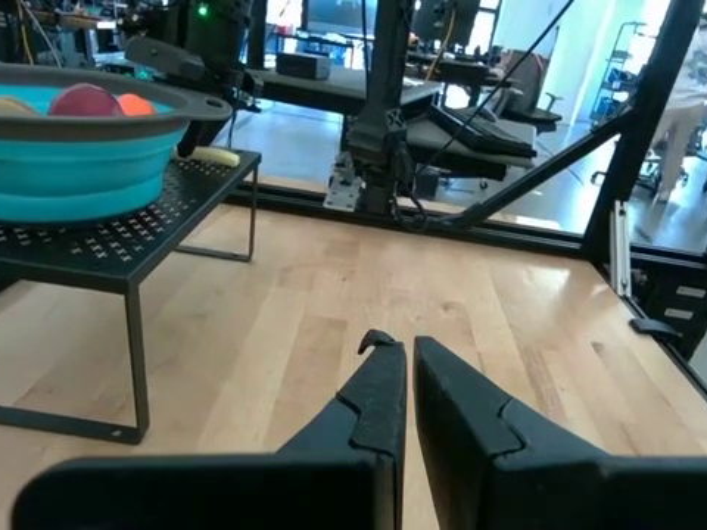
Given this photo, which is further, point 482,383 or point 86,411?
point 86,411

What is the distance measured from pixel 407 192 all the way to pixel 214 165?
1.191 feet

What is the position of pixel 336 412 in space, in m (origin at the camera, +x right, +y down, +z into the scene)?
(-0.002, 0.022, 0.069)

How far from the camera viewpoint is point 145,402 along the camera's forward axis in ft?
1.063

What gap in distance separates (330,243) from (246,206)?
0.553ft

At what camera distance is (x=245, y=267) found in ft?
1.924

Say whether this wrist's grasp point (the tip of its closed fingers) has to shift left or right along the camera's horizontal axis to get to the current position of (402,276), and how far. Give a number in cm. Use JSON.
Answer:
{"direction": "right", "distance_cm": 5.3}

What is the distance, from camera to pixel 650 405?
0.451 metres

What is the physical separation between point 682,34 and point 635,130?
12.8cm

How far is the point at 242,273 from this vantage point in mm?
575

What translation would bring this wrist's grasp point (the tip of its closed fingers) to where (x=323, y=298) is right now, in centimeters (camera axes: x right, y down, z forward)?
(-4.6, 1.8, 43.7)

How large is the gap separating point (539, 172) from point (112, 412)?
63.8cm

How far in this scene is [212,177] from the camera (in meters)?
0.451

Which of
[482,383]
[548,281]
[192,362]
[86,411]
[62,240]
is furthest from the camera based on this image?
[548,281]

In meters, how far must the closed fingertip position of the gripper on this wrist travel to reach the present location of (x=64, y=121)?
0.242

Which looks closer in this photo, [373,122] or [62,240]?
[62,240]

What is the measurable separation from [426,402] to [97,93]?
28.9 centimetres

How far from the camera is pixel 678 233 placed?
3119 mm

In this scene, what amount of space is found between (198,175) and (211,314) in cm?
14.0

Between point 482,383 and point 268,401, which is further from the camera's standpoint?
point 268,401

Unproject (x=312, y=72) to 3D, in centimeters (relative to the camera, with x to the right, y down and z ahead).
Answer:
(-10.3, -48.9, 121.6)

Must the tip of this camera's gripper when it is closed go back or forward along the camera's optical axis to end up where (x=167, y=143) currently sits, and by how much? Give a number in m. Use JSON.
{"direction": "forward", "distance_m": 0.212}

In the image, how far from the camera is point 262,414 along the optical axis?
1.228 ft

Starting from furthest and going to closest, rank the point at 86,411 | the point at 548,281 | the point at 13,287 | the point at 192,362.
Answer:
the point at 548,281 > the point at 13,287 > the point at 192,362 > the point at 86,411

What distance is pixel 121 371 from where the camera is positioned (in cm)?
39.6

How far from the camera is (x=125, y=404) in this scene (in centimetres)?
36.5

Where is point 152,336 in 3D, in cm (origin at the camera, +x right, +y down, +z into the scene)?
(-18.7, 6.6, 44.5)
